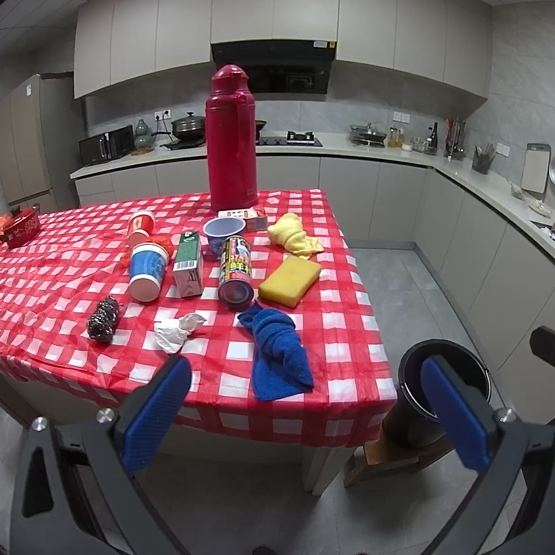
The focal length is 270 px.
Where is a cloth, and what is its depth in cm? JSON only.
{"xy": [280, 349], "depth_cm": 30.2}
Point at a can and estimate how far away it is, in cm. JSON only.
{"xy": [235, 271], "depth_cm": 39.1}
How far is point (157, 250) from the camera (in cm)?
42.5
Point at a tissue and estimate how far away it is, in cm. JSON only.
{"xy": [176, 331], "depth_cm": 32.3}
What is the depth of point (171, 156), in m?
1.673
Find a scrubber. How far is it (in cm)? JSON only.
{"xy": [103, 319], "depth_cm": 31.1}
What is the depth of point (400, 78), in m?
1.805
